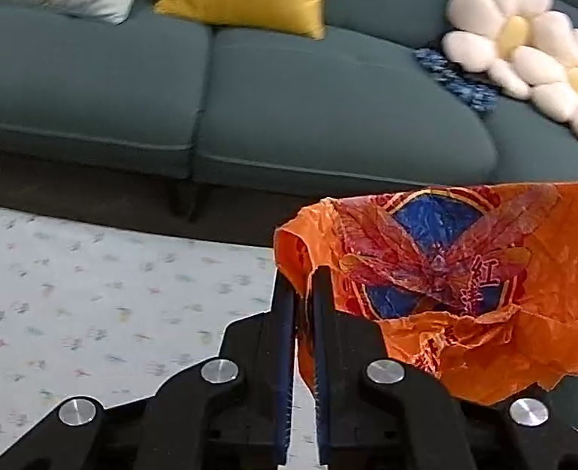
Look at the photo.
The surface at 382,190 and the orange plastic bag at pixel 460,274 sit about 88 cm from each other.
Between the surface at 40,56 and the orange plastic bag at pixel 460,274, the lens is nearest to the orange plastic bag at pixel 460,274.
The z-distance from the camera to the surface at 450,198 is 15 cm.
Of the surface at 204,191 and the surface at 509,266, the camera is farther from the surface at 204,191.
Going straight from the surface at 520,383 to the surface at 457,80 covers 115 cm.
